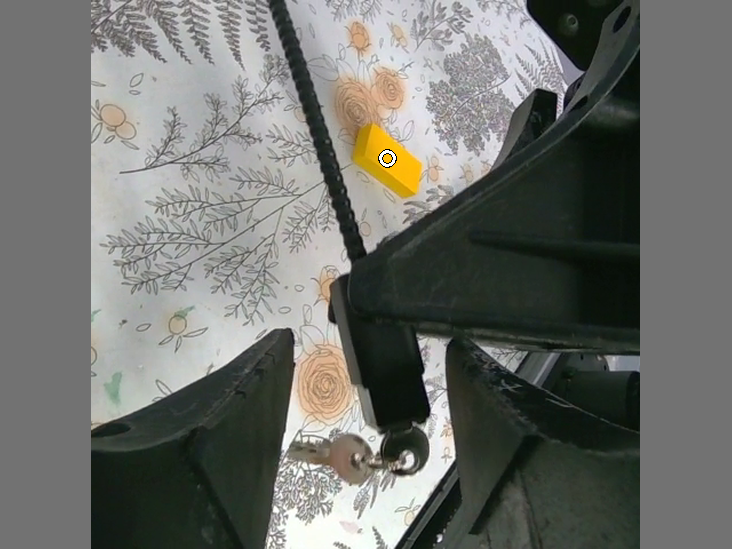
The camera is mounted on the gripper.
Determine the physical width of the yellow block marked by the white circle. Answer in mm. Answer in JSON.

{"estimate_mm": 28}

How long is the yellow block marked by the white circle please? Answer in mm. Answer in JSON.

{"estimate_mm": 53}

